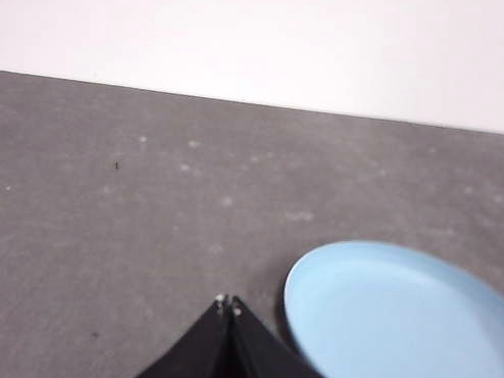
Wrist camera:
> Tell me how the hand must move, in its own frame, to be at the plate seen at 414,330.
Right: 143 mm / down: 134 mm / forward: 190 mm.
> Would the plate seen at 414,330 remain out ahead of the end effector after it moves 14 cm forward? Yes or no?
Yes.
